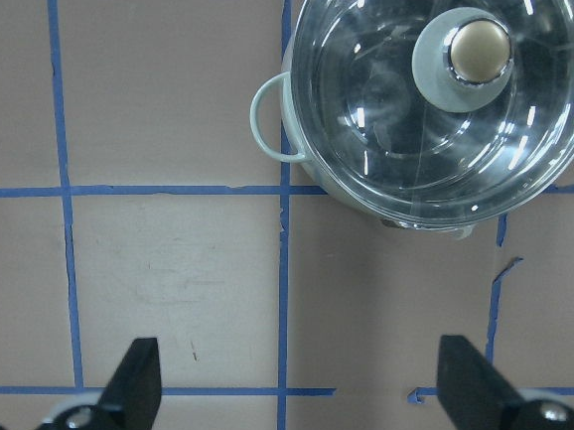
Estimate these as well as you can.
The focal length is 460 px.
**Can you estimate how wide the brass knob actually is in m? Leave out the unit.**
0.038

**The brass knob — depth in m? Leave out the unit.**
0.293

